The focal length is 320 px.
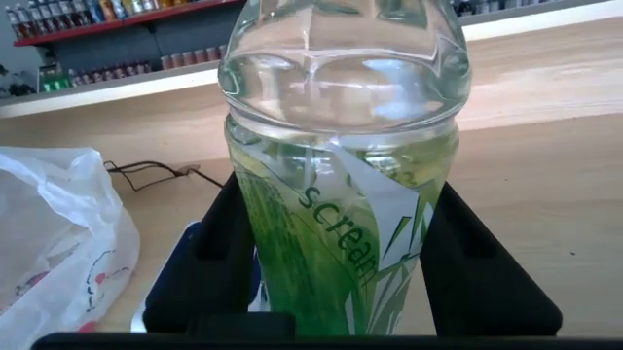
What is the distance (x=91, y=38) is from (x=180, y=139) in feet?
7.29

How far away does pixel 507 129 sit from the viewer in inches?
19.06

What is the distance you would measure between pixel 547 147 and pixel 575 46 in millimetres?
151

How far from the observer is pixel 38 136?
0.63 metres

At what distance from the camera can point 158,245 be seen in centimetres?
37.7

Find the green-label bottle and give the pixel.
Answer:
(340, 166)

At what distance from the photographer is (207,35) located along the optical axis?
7.125 ft

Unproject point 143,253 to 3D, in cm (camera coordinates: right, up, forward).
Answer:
(-19.5, -9.0, 36.9)

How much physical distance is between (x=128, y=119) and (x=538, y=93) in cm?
69.3

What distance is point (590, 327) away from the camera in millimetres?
207

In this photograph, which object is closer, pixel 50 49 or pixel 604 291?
pixel 604 291

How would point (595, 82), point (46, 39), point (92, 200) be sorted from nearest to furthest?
point (92, 200), point (595, 82), point (46, 39)

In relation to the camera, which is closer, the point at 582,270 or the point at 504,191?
the point at 582,270

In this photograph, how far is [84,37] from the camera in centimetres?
217.5

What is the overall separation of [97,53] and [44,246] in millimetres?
2401

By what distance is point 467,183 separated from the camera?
0.38 m

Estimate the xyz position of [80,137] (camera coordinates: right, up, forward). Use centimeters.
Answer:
(-45.8, 7.7, 62.5)

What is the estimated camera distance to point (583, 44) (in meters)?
0.43
